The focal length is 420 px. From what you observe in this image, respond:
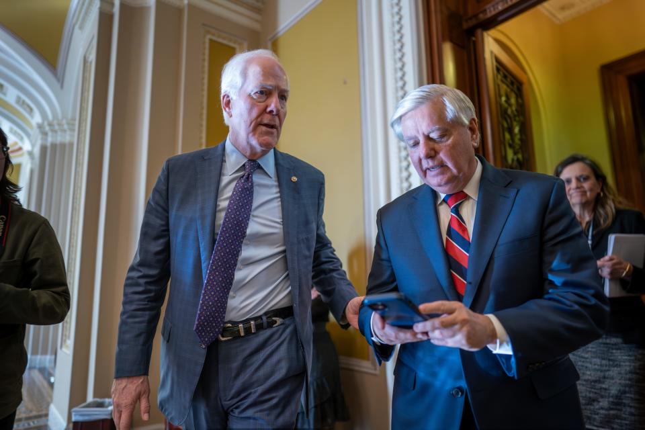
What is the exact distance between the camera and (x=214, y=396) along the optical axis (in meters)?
1.32

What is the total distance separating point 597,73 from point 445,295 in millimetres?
4071

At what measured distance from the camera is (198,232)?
1.39m

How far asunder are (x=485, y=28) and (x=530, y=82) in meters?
1.48

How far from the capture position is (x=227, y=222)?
1.41 metres

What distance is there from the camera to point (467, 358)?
1.08 meters

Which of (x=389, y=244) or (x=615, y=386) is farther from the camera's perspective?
(x=615, y=386)

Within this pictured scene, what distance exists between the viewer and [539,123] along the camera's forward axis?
4141 mm

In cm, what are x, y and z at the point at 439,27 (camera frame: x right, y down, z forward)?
(76, -122, 273)

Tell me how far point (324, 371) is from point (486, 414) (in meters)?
1.82

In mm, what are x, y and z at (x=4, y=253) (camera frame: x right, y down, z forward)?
(-1173, 142, 1556)

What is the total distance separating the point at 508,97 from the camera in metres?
3.15

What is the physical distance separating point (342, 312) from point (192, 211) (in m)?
0.63

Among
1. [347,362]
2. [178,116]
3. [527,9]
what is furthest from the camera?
[178,116]

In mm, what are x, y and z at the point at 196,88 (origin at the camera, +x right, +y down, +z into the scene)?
(-1141, -1148, 3824)

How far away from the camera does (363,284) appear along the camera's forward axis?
3.04 meters

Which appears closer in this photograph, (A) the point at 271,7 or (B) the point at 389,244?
(B) the point at 389,244

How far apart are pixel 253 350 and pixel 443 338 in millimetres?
665

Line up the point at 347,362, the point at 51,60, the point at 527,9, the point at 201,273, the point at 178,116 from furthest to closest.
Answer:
the point at 51,60
the point at 178,116
the point at 347,362
the point at 527,9
the point at 201,273

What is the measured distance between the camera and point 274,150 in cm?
168

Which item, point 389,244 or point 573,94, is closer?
point 389,244

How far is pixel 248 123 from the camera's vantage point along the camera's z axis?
1.53m

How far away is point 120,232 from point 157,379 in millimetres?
1229
